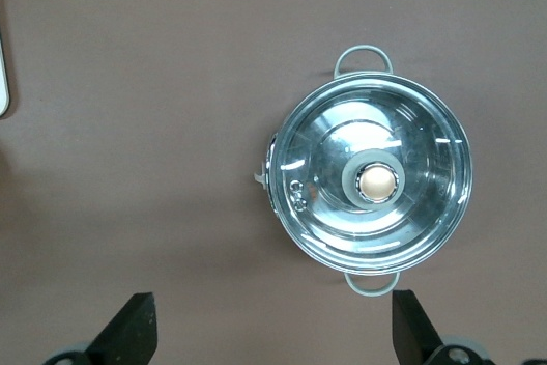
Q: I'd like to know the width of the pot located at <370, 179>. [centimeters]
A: 24.5 cm.
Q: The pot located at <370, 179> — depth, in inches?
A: 17.2 in.
